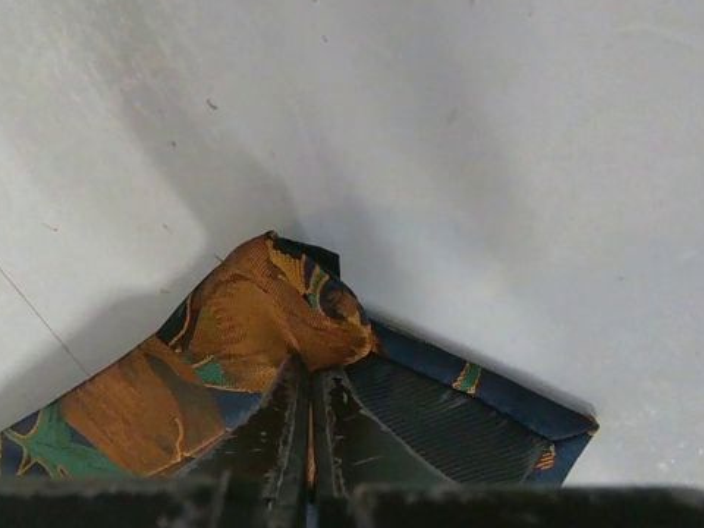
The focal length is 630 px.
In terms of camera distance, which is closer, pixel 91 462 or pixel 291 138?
pixel 291 138

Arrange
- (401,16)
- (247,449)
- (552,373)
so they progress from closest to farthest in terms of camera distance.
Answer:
(247,449) < (401,16) < (552,373)

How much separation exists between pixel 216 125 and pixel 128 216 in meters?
0.035

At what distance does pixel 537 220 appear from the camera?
0.383 feet

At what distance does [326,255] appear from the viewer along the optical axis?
0.134 m

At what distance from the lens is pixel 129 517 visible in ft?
0.104

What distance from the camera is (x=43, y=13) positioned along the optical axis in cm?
13.0

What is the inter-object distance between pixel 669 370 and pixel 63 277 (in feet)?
0.469

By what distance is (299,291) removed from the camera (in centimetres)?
13.4

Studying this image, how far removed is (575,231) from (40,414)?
6.44 inches

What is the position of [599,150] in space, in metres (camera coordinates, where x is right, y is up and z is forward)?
(0.041, 0.019, 0.109)

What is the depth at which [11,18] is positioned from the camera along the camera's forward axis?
0.133 meters

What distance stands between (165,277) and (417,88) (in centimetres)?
7.6

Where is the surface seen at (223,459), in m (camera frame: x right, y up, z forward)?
(-0.017, -0.027, 0.084)

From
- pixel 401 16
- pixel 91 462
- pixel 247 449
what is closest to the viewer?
pixel 247 449

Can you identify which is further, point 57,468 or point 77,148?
point 57,468

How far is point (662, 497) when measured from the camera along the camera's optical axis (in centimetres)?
3.4

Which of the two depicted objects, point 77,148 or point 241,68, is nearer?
point 241,68

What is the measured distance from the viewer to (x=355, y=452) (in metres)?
0.087

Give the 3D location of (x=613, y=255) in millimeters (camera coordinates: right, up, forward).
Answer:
(46, 1, 115)

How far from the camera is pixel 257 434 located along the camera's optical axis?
0.093m

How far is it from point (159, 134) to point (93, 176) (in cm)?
2.3

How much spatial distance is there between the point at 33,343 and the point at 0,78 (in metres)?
0.077
